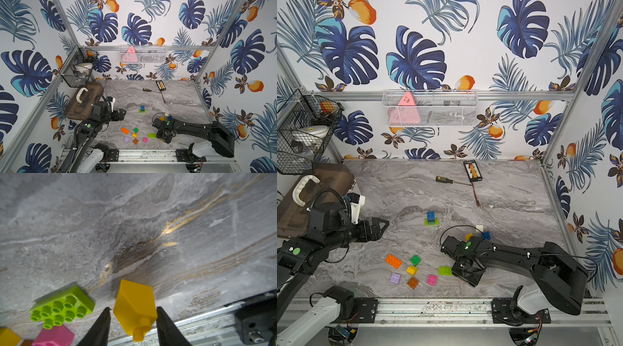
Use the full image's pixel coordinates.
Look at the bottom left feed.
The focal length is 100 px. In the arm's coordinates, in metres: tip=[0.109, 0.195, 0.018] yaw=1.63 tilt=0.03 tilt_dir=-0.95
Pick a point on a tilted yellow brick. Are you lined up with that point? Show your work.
Tilted yellow brick: pixel (135, 304)
Where the gripper would land: (134, 313)
Offset right in the image ≈ 0.000 m
Offset up in the image ≈ 0.023 m
Image right, in the arm's axes = (cos(yaw), sin(yaw)) = (cos(1.63), sin(1.63)) = (-0.059, 0.998)
Image up, in the arm's axes = (-sin(yaw), cos(yaw)) = (-0.998, -0.059)
Move = offset right × image right + offset up × image up = 0.000 × (-0.059, 0.998) + 0.023 × (-0.998, -0.059) = (-0.023, -0.001) m
New position = tip + move = (0.109, 0.195) + (-0.023, -0.001) = (0.086, 0.194) m
Distance to move = √((-0.023)² + (-0.001)²) = 0.023 m
Lined up (within 0.02 m)? 0.023 ≥ 0.02, so no
